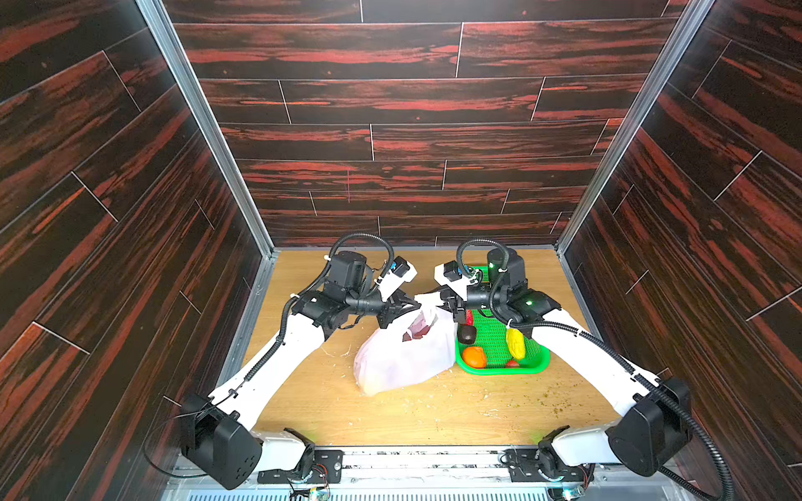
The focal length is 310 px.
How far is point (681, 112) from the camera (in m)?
0.724
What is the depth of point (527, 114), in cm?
83.7
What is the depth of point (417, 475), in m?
0.737
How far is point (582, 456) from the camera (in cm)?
58.1
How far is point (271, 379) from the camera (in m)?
0.453
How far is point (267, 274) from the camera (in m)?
1.179
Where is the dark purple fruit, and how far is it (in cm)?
(466, 335), 92.6 cm
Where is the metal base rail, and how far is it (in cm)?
(384, 473), 75.5 cm
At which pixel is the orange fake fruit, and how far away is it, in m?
(475, 357), 0.867 m
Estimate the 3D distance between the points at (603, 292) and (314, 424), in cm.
97.8
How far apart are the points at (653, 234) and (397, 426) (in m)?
0.840
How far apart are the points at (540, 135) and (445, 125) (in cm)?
28.3
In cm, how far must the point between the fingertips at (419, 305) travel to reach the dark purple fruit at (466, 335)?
29.4
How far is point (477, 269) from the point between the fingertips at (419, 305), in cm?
16.7
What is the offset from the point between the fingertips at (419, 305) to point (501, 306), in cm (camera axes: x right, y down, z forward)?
15.2, -0.7, -10.7
